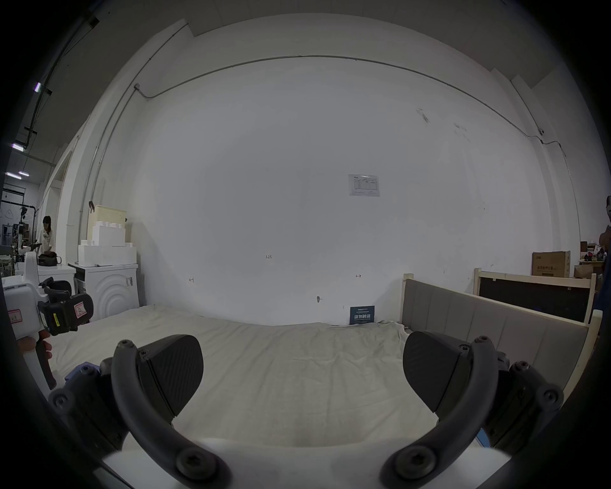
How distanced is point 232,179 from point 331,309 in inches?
46.57

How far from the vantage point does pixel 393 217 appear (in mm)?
1186

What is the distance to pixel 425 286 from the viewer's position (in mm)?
823

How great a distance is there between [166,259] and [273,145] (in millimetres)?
1285

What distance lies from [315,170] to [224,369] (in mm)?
1283

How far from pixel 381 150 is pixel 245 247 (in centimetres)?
125.8

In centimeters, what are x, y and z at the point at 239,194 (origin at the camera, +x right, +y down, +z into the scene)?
(-48.1, -36.4, 123.0)

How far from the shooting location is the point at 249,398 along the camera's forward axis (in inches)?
17.02

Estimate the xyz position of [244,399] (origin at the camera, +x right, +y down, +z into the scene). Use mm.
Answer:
(-198, 501, 426)

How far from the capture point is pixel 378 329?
3.188ft

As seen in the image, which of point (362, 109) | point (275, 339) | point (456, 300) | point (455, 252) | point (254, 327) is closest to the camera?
point (456, 300)

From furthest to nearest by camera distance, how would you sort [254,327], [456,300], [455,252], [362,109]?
[362,109]
[455,252]
[254,327]
[456,300]

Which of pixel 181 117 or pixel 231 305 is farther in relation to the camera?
pixel 181 117

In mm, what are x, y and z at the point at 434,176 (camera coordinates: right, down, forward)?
(1068, -566, 1180)

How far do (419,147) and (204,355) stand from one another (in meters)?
2.027

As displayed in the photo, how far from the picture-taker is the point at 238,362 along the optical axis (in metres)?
0.639

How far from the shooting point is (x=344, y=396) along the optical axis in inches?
17.92

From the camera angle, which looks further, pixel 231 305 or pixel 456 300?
pixel 231 305

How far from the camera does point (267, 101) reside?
126.2cm

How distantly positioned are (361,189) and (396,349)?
40.25 inches

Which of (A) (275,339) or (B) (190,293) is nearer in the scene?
(A) (275,339)

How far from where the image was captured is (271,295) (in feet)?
3.900

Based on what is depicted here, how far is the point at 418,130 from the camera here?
3.931 feet
